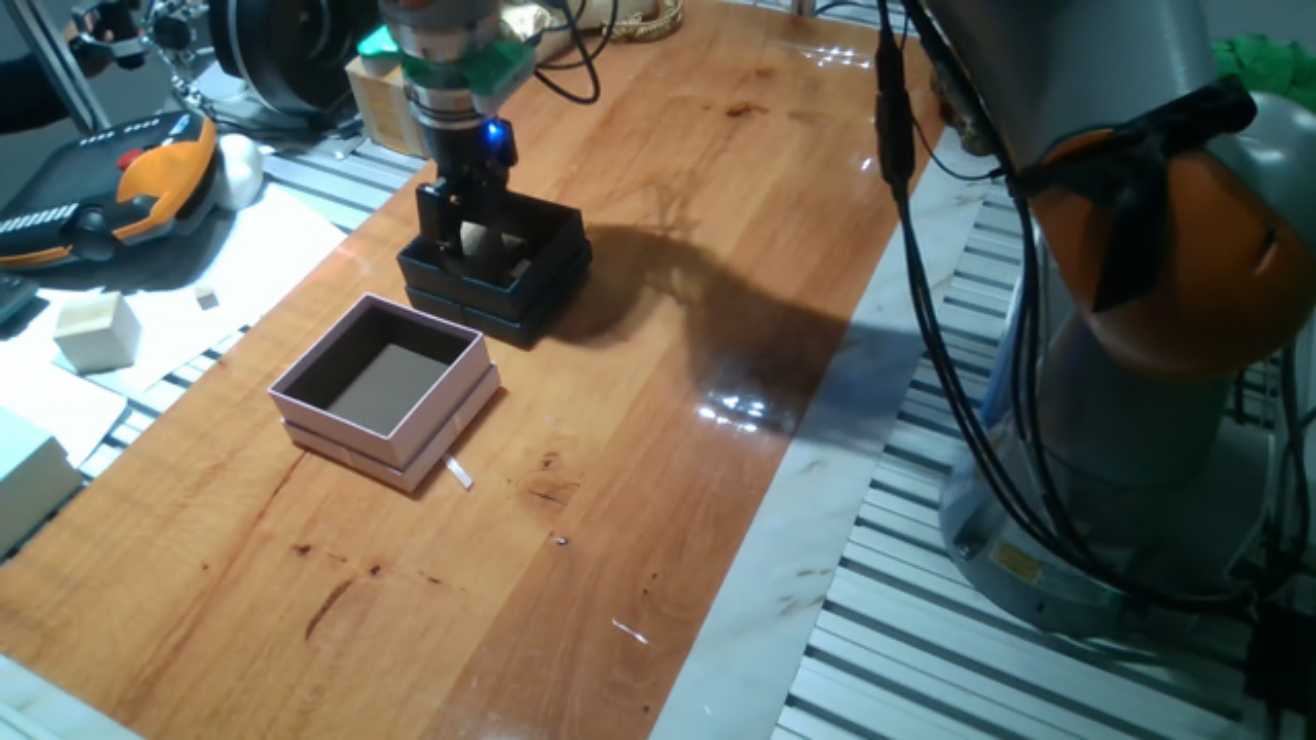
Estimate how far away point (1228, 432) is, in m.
0.647
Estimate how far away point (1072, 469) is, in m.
0.668
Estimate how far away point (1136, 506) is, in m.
0.660
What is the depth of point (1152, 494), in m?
0.652
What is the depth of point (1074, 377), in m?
0.676
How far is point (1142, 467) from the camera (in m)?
0.648
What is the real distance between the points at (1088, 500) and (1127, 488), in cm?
2.9
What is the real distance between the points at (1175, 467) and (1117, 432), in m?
0.043
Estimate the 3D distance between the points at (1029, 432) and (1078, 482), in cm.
4.9
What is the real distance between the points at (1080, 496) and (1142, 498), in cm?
3.9
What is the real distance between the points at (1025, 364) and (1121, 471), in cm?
10.7
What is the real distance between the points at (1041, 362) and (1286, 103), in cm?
22.7
